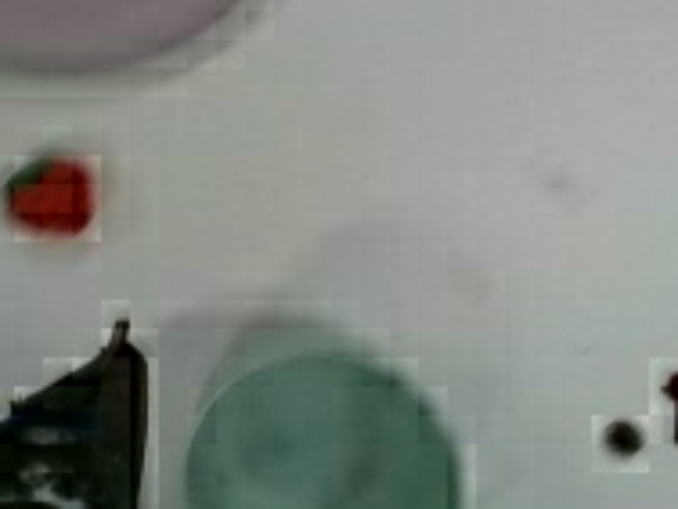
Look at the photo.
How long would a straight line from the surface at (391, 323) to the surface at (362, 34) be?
~137 mm
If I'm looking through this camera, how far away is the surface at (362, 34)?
~528 mm
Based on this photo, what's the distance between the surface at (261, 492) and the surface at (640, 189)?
~229 mm
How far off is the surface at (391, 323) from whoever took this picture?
~534 mm
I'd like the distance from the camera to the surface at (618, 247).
~551 mm
